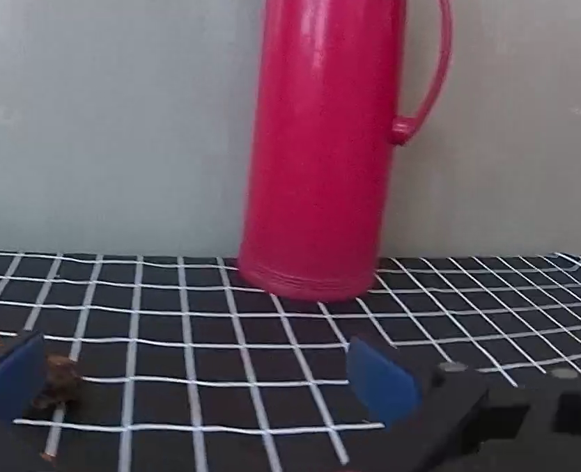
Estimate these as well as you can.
closer to viewer the spot at pixel (410, 381) vs the spot at pixel (107, 311): The spot at pixel (410, 381)
closer to viewer the spot at pixel (436, 122) vs the spot at pixel (336, 102): The spot at pixel (336, 102)
closer to viewer the spot at pixel (302, 32) vs the spot at pixel (160, 139): The spot at pixel (302, 32)
d(the spot at pixel (314, 305), the spot at pixel (302, 32)): 23.0cm
lens-to-spot at pixel (314, 305) distance: 44.8cm
measured distance the spot at pixel (410, 381) to the spot at pixel (107, 311): 32.8cm
